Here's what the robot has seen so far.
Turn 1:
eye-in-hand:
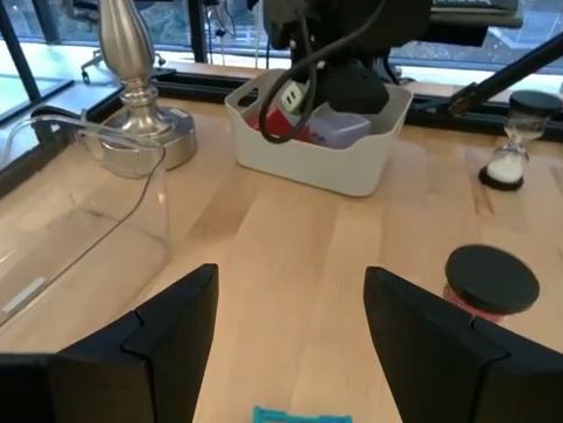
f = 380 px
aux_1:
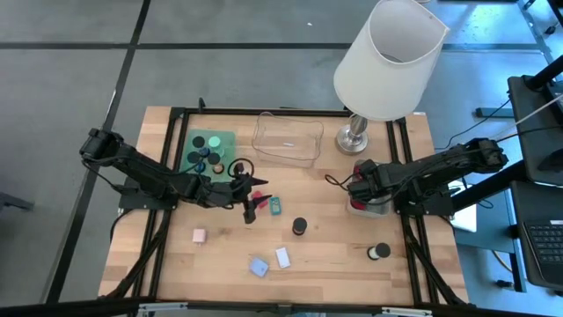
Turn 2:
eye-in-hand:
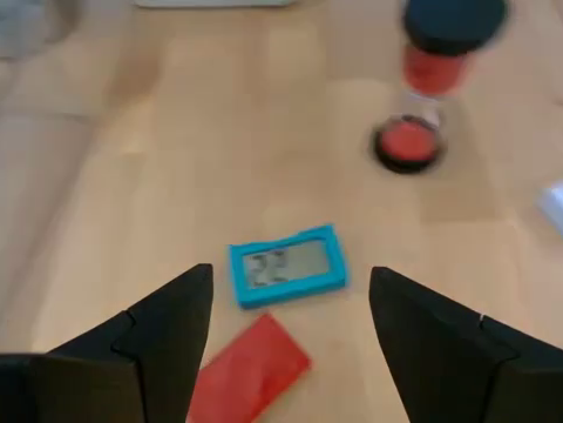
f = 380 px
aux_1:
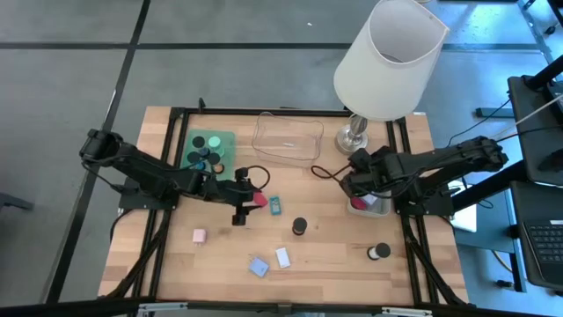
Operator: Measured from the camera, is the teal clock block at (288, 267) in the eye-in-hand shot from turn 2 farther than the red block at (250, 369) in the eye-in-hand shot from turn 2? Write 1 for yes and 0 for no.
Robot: 1
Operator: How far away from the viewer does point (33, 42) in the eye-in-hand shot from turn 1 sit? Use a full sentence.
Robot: Seen from the camera, point (33, 42) in the eye-in-hand shot from turn 1 lies at a depth of 3401 millimetres.
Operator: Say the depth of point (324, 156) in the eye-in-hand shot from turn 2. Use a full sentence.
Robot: The depth of point (324, 156) in the eye-in-hand shot from turn 2 is 267 millimetres.
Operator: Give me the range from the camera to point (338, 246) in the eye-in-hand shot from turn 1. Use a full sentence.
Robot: From where the picture was taken, point (338, 246) in the eye-in-hand shot from turn 1 is about 375 millimetres away.
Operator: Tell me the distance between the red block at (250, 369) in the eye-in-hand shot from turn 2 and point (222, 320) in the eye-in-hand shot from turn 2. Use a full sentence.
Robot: Measured point to point, the red block at (250, 369) in the eye-in-hand shot from turn 2 and point (222, 320) in the eye-in-hand shot from turn 2 are 38 millimetres apart.
